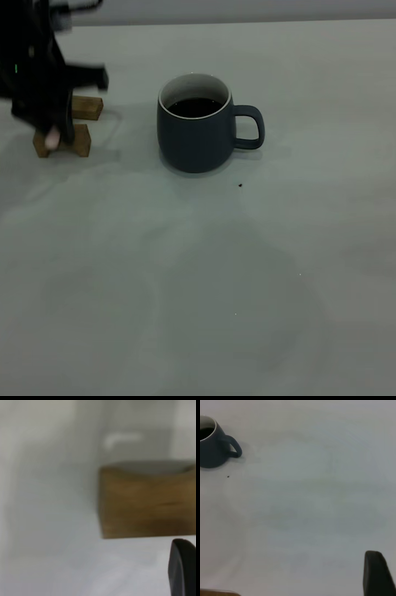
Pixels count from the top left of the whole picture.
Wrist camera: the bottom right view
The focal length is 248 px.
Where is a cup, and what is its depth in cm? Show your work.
Location: (208, 449)
Opposite edges: (215, 420), (215, 467)
Size in the image = 467 - 420 = 47 px
Physical size ≈ 10.2 cm
Distance = focal length × physical size / size in the image = 248 × 10.2 / 47 = 53.8 cm
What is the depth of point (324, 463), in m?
0.58
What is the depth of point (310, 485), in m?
0.55
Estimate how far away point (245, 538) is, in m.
0.49
